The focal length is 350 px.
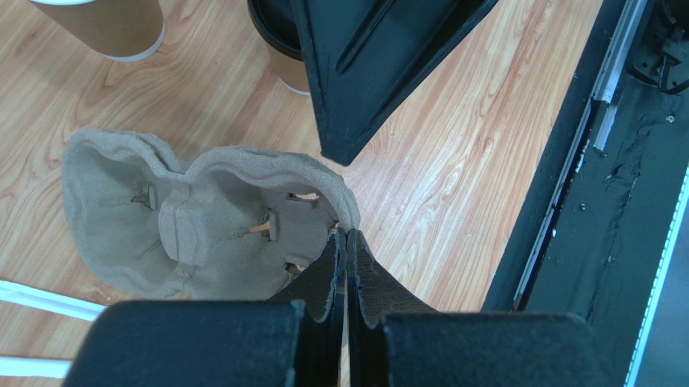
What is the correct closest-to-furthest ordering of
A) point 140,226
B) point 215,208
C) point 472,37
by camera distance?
point 215,208 < point 140,226 < point 472,37

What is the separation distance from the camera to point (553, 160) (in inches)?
13.94

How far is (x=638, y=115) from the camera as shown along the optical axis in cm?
37.5

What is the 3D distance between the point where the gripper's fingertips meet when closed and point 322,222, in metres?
0.032

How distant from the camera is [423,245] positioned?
1.032 feet

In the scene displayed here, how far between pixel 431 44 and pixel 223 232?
0.141m

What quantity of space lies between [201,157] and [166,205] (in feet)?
0.123

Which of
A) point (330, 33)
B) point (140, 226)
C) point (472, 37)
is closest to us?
point (330, 33)

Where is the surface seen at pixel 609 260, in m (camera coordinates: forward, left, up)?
(0.340, -0.255, -0.063)

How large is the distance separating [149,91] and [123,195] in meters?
0.134

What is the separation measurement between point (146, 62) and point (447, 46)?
0.283 metres

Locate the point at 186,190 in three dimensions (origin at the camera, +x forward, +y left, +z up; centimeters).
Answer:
(18.1, 8.5, 0.3)

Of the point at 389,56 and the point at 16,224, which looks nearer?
the point at 389,56

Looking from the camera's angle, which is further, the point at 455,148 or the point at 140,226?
the point at 455,148

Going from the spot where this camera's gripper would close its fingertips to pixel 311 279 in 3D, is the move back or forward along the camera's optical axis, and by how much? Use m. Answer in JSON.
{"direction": "back", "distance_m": 0.058}

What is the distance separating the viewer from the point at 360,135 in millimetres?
129

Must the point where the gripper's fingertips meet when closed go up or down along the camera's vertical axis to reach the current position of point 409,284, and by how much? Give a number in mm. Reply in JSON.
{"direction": "down", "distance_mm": 58}

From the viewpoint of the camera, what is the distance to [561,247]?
338 millimetres

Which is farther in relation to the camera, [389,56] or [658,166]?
[658,166]

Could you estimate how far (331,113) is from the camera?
0.406ft

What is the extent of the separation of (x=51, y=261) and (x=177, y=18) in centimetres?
22.3

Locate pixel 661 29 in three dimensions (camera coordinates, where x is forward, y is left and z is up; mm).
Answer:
(388, -349, 188)

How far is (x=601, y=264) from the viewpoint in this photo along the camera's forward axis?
33.9 centimetres

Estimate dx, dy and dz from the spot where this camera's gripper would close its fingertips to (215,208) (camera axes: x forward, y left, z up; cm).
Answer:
(3.4, 7.0, 1.3)

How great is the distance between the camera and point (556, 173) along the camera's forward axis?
0.354 meters

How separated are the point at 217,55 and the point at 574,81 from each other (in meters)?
0.365

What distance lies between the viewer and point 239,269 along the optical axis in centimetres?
19.7
